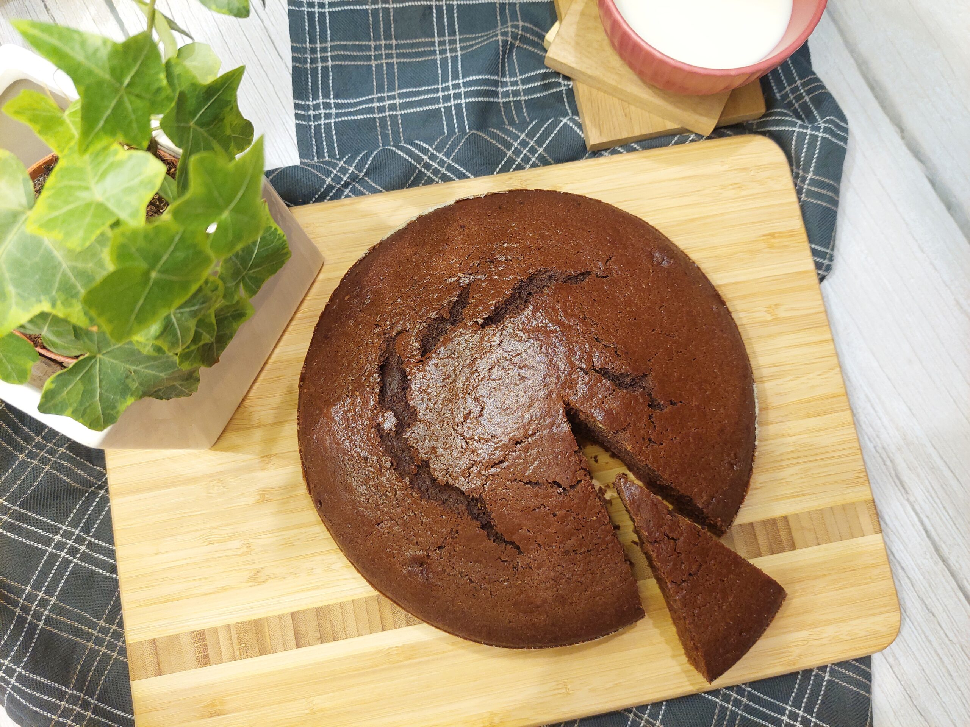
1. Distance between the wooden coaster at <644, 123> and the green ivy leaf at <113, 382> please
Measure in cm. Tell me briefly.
Estimated: 30.8 centimetres.
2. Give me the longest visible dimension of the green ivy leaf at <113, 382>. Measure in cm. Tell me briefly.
I'd put the green ivy leaf at <113, 382> at 5.8 centimetres.
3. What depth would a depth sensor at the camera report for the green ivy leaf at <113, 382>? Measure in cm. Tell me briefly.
It's about 32.9 centimetres away.
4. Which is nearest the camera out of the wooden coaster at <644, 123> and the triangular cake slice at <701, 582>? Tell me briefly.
The triangular cake slice is closer.
